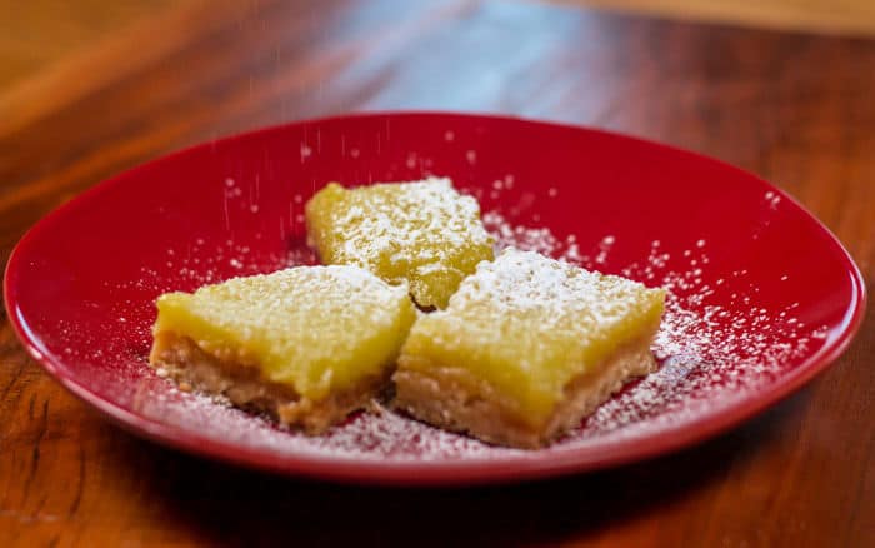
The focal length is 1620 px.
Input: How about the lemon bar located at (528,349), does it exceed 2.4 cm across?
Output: Yes
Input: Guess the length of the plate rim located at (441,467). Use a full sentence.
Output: The estimate for the length of the plate rim located at (441,467) is 17.8 cm.
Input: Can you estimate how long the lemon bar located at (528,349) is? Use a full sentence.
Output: In real life, the lemon bar located at (528,349) is about 6.9 cm long.
